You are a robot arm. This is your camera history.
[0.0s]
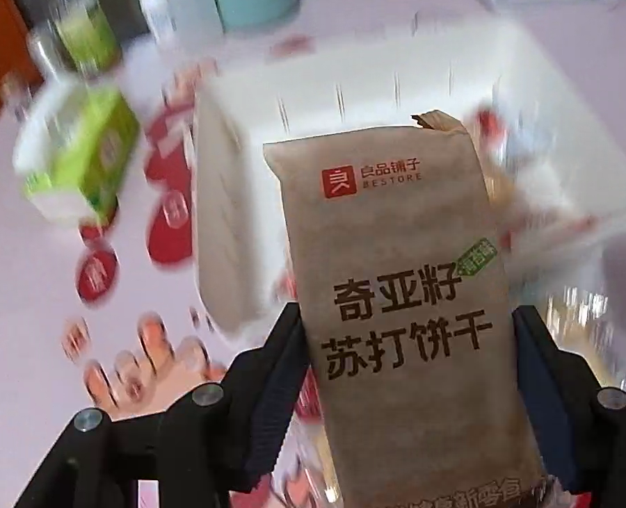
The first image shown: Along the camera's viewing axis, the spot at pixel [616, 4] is 47 cm out.
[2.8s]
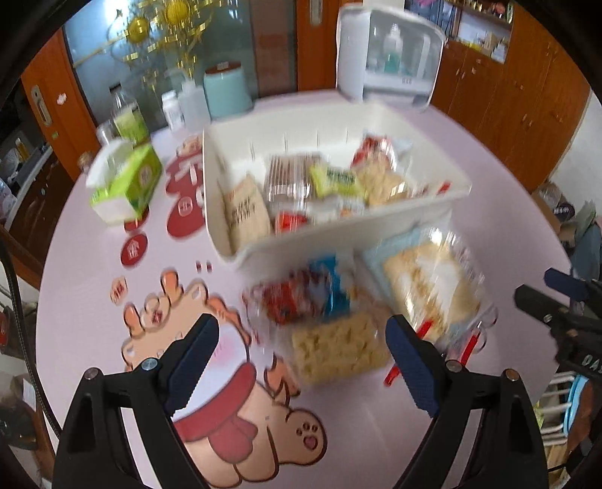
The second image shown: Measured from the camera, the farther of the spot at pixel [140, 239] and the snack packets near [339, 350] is the spot at pixel [140, 239].
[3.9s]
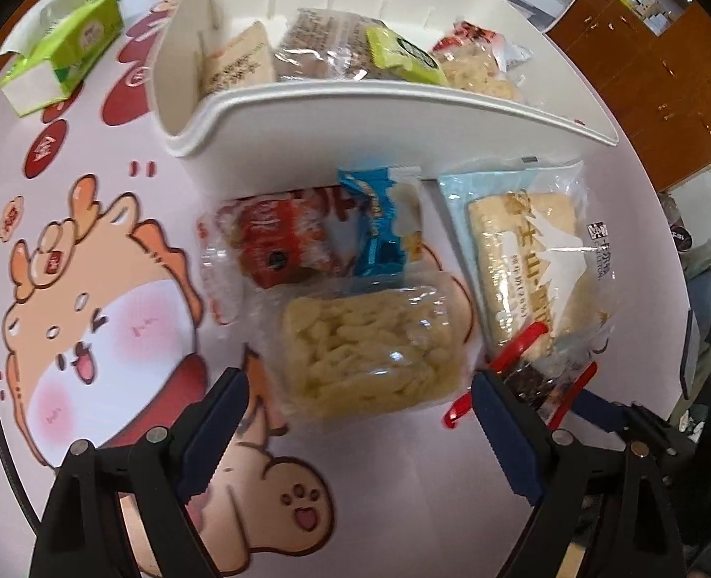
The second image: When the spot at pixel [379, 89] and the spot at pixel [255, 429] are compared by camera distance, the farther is the spot at pixel [379, 89].
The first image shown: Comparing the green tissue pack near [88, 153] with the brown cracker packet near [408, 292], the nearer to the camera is the brown cracker packet.
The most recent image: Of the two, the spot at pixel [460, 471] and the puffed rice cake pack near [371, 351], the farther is the spot at pixel [460, 471].
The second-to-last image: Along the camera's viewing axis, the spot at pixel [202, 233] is 30 cm out.
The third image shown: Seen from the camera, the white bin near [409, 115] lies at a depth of 12 cm.
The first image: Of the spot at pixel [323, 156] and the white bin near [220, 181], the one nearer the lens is the spot at pixel [323, 156].
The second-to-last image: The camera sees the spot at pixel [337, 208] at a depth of 28 cm.
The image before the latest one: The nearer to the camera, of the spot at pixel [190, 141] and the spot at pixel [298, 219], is the spot at pixel [298, 219].
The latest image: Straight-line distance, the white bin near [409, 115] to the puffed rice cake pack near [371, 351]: 11 cm.
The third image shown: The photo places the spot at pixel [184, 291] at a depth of 15 cm.
